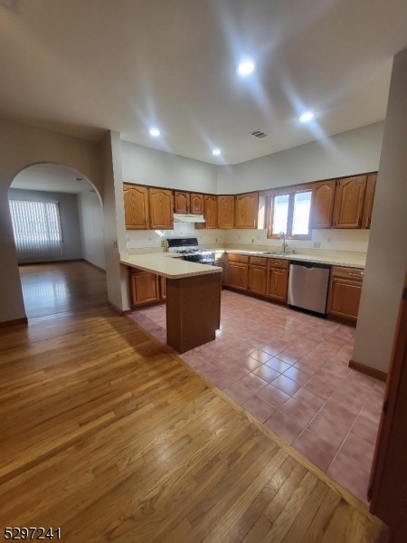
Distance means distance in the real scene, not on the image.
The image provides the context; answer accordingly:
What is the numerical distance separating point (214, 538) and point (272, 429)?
72cm

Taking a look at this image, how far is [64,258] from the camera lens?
901cm

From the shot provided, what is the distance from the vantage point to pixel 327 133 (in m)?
3.48

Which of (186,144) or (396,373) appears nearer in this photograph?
(396,373)

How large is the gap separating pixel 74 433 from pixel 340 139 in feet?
15.7

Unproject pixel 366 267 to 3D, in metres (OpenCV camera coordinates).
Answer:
(1.58, -0.04, 2.16)

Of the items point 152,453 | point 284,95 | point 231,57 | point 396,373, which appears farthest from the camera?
point 284,95

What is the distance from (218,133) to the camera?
3.36 metres

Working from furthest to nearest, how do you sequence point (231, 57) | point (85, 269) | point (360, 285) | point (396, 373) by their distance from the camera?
point (85, 269), point (360, 285), point (231, 57), point (396, 373)

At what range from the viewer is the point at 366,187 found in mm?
3215

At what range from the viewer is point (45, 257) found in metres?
8.61

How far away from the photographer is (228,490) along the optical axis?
124cm

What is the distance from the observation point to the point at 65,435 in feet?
5.13

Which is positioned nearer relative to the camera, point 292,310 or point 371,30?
point 371,30

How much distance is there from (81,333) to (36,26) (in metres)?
3.03

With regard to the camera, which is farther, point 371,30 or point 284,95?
point 284,95

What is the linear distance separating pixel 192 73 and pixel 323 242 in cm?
321

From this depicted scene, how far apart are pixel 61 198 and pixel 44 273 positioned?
349cm

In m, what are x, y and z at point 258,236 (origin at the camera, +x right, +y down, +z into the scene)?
(1.24, -0.79, 5.05)

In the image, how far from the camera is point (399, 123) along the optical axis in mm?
1852

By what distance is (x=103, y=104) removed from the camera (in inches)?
100

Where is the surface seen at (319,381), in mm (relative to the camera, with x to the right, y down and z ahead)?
(1098, 1038, 2104)

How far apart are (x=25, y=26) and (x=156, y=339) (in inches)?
119
